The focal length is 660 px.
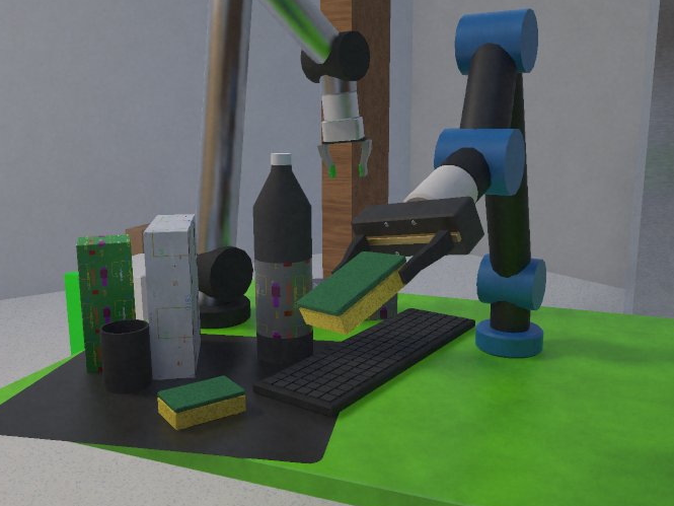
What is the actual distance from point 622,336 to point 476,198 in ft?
1.748

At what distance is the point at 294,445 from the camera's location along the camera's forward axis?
2.447ft

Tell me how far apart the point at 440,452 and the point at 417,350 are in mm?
283

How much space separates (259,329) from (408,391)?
24.9 centimetres

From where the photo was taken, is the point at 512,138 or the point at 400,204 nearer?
the point at 400,204

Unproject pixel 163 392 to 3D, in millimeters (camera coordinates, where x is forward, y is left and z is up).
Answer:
(816, 216, -174)

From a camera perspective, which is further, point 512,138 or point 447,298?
point 447,298

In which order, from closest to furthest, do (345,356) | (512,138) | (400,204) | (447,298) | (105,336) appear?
1. (400,204)
2. (512,138)
3. (105,336)
4. (345,356)
5. (447,298)

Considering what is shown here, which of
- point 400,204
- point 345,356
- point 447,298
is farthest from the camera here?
point 447,298

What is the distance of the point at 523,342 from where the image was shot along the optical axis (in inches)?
39.60

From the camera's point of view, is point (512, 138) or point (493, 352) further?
point (493, 352)

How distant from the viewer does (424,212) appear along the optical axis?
66.1cm

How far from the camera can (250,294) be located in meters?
1.377

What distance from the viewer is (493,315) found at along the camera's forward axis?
1042 mm

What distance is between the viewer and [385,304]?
3.937ft

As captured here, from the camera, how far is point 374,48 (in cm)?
215.3

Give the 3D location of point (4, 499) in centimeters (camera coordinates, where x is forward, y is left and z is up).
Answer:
(176.5, 90.2, -66.9)

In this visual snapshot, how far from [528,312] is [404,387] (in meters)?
0.255

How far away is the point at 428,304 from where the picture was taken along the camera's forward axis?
4.269ft

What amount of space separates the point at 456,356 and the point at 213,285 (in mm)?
425

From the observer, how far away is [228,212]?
115.4 centimetres

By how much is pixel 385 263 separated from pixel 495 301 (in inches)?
18.36

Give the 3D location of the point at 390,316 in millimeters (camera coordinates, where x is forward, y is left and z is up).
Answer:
(1207, -98, -117)
